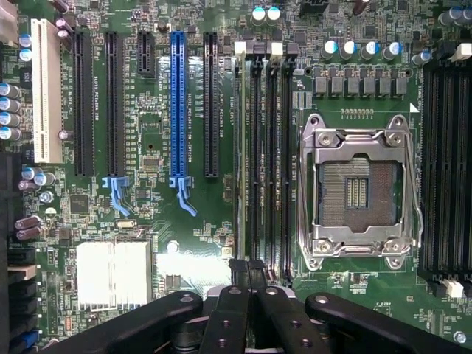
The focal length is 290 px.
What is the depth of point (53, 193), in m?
0.191
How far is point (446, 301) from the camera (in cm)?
19.8
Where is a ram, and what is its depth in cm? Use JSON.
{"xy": [240, 147], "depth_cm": 19.1}
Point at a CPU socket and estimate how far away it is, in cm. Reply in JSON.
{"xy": [359, 193], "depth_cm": 19.2}
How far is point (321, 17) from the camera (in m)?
0.189
